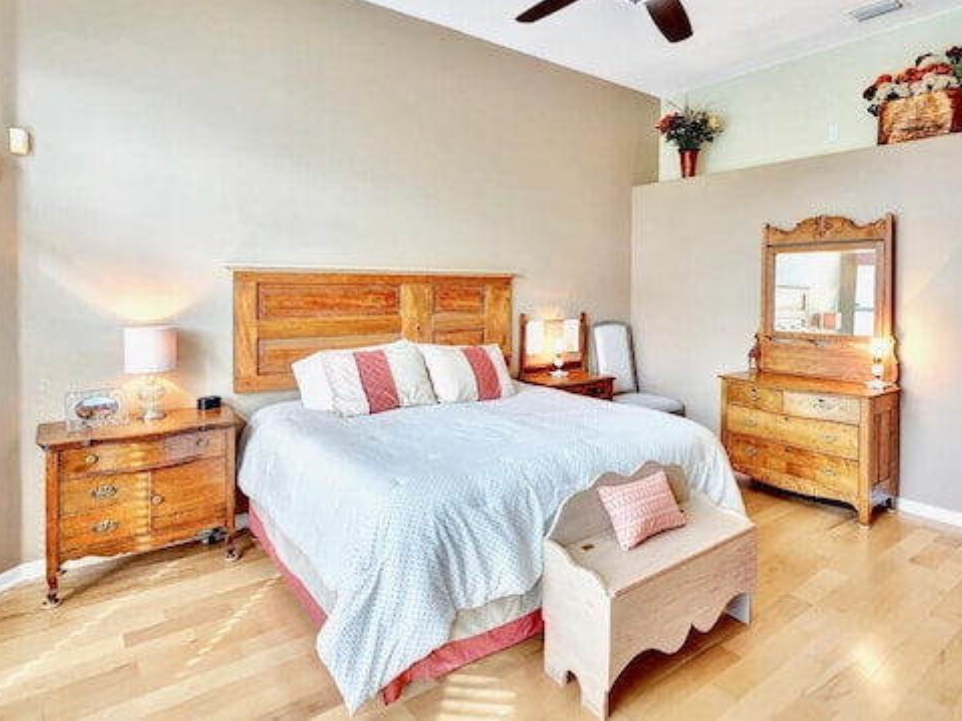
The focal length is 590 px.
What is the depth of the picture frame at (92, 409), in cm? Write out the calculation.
Edge pixels: (65, 415), (126, 407)
Real size ≈ 30.2 cm
Size in the image = √((126 - 65)² + (415 - 407)²) = 62 px
Distance = focal length × real size / size in the image = 590 × 30.2 / 62 = 287.4 cm
